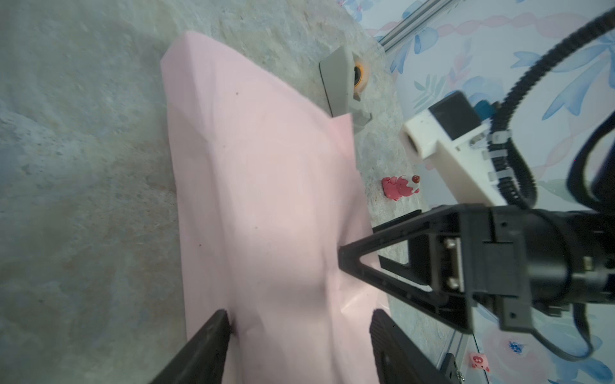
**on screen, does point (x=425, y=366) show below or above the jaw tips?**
Below

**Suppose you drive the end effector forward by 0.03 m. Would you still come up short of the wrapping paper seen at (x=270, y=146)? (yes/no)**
Yes

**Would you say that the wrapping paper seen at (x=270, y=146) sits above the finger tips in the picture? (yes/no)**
Yes

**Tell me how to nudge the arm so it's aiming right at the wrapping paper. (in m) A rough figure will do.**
0.02 m to the left, 0.06 m up

